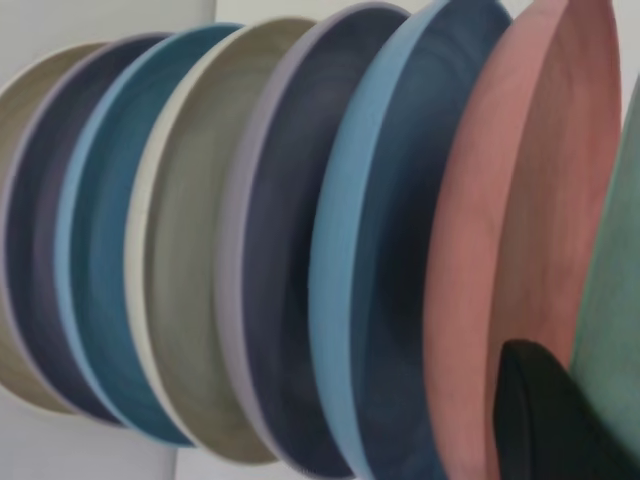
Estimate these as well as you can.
At what distance from the camera does the spot at (199, 436) appear? 225 mm
Which is further off, the spot at (217, 432) or the spot at (210, 19)? the spot at (210, 19)
Check whether the spot at (623, 18) lies at a greater depth than the spot at (83, 466). no
Is it the case that the spot at (29, 435) is closer to the camera than the spot at (204, 434)? no
Please compute the straight-line distance between the spot at (29, 435) and the spot at (199, 436). 264 mm
What is the distance between the spot at (210, 19) and the spot at (623, 18), measured point to point? 274 mm
